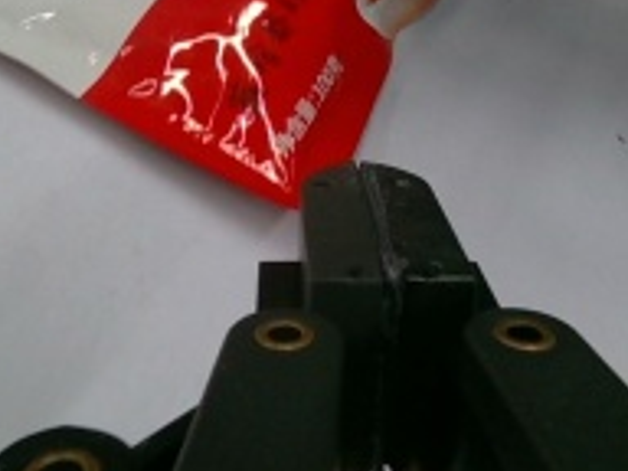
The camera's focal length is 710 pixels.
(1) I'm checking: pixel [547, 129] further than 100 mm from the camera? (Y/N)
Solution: Y.
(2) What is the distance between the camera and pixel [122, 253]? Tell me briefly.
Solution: Depth: 164 mm.
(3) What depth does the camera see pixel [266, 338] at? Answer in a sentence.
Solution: Its depth is about 72 mm.
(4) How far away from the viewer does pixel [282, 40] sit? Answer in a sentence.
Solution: The camera is 188 mm from pixel [282, 40].
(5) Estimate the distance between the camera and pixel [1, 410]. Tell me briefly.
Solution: Close to 141 mm.
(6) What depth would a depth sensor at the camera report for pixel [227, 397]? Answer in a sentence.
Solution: That's 63 mm.
